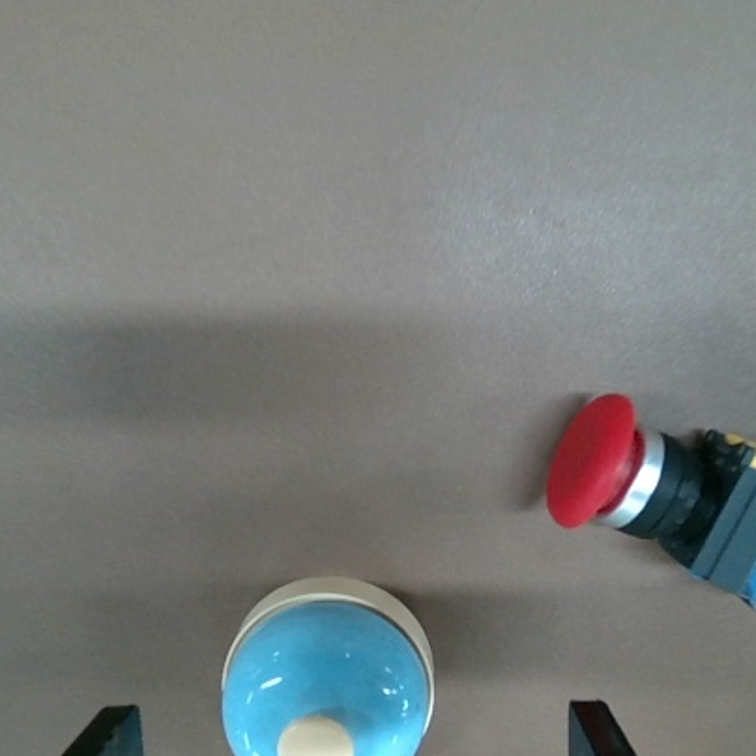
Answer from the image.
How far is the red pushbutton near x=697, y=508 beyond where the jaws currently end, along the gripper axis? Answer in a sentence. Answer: The approach-axis offset between the TCP and the red pushbutton near x=697, y=508 is 3.0 centimeters.
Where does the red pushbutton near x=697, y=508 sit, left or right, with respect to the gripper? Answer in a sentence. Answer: Horizontally, the red pushbutton near x=697, y=508 is offset from the gripper to the right.
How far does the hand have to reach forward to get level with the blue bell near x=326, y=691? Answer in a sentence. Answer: Depth-wise, along the approach, the blue bell near x=326, y=691 lies in front of the fingers by 2.5 centimeters.
